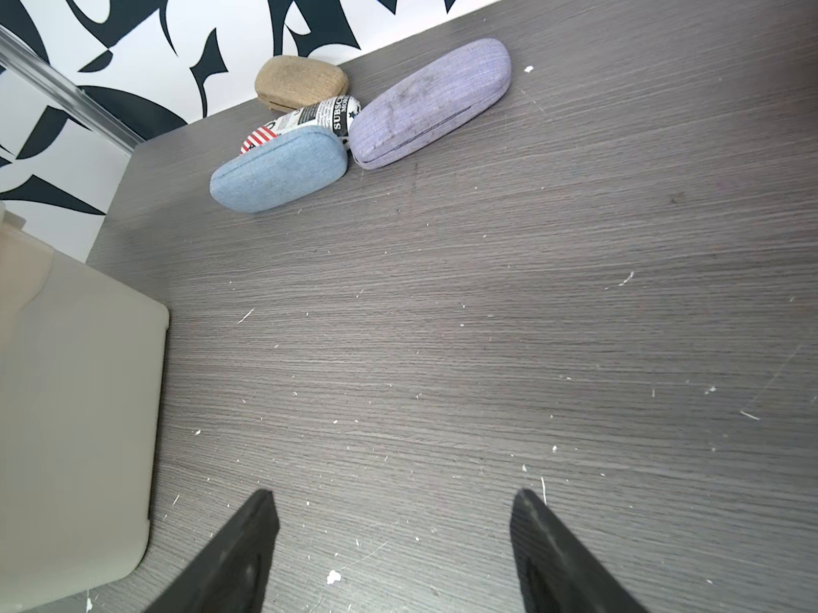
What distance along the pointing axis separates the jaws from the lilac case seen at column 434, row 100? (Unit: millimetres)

285

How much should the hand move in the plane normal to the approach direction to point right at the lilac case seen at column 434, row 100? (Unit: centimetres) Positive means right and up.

2.9, 10.6

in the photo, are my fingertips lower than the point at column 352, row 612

no

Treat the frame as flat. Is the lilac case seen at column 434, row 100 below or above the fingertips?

above

